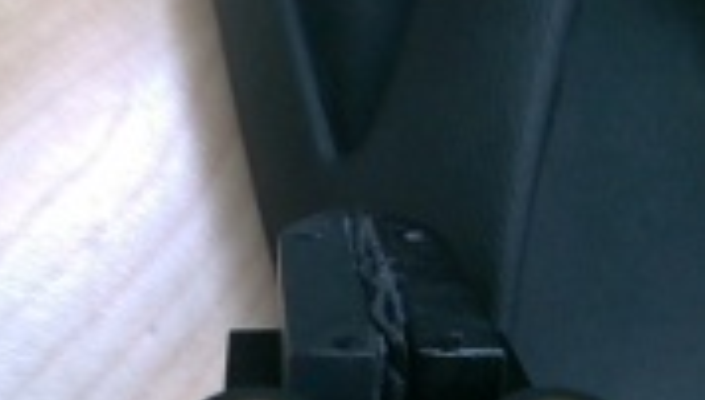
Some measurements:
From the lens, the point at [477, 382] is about 7.4 centimetres away.
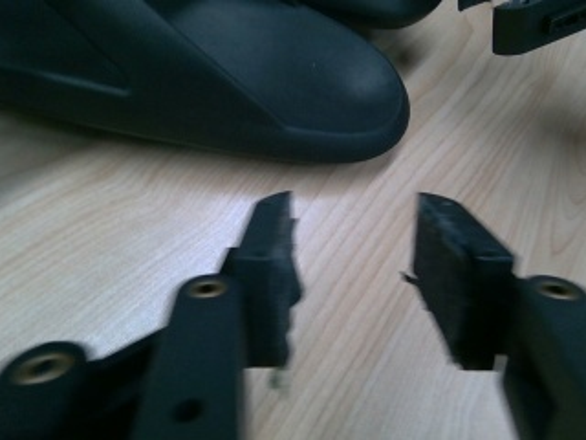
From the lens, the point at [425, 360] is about 16.7 centimetres away.
